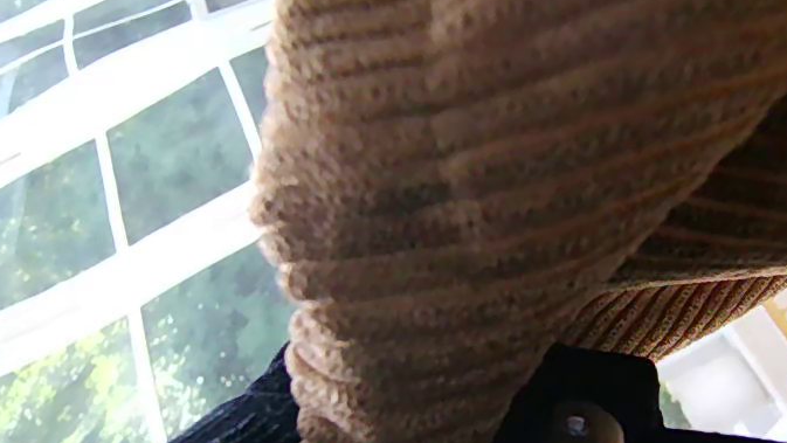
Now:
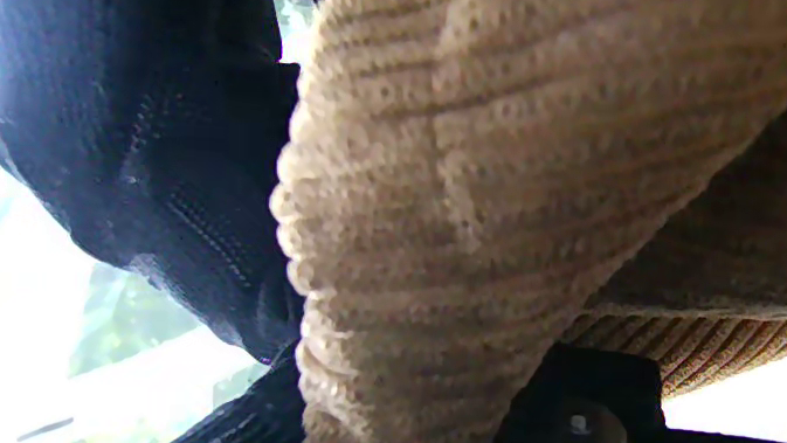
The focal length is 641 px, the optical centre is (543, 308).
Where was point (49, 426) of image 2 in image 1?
out of view
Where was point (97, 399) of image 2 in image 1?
[21, 333]
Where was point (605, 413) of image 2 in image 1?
on the gripper
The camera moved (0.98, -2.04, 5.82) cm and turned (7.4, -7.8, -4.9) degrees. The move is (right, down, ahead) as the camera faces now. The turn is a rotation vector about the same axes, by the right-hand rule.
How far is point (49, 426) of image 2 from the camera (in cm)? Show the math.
In image 1: out of view, so can't triangulate
Depth by eye ~ 63.4 cm
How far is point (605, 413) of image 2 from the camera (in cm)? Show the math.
In image 1: it moves with the camera, so can't triangulate
Depth by eye ~ 9.9 cm
